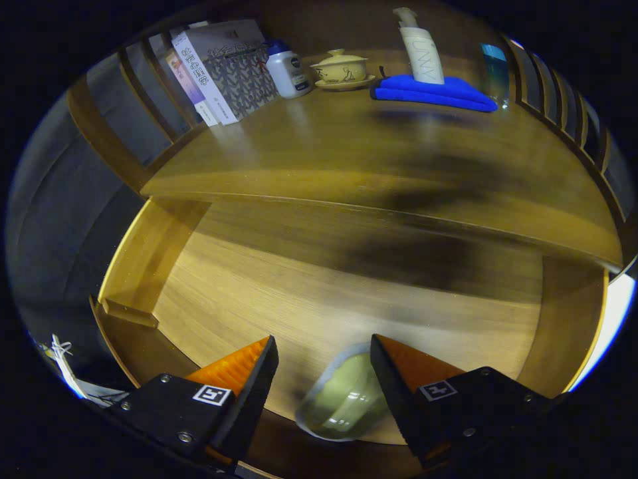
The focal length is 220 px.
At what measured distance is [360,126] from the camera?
6.37 inches

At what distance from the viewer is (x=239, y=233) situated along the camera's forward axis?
28.3 cm

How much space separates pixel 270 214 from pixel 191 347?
0.229 meters

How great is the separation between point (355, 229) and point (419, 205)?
14.1 cm

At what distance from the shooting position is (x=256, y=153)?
17.6 cm

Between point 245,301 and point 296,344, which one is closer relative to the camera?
point 296,344

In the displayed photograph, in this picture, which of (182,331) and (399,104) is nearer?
(399,104)

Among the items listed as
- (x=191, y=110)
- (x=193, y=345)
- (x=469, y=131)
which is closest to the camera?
(x=469, y=131)

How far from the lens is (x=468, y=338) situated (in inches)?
5.69

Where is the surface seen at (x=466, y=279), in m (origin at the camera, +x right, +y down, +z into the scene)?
(0.146, 0.043, 0.177)

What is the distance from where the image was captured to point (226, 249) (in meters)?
0.274

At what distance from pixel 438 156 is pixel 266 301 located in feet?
0.718

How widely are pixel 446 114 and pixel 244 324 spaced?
0.328 metres

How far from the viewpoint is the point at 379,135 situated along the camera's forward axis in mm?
148

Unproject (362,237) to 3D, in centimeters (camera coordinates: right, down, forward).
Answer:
(4.7, -0.3, 23.4)

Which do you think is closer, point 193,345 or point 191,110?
point 193,345

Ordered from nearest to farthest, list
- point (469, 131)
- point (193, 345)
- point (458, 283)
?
point (469, 131) < point (458, 283) < point (193, 345)

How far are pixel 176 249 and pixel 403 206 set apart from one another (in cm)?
33.0

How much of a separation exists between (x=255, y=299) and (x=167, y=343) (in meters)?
0.153

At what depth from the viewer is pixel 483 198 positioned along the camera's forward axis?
9.3cm

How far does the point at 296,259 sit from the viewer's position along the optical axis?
0.238 meters

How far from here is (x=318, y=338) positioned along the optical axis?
0.184 meters

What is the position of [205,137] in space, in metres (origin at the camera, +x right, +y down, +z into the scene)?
(-0.169, -0.178, 0.260)
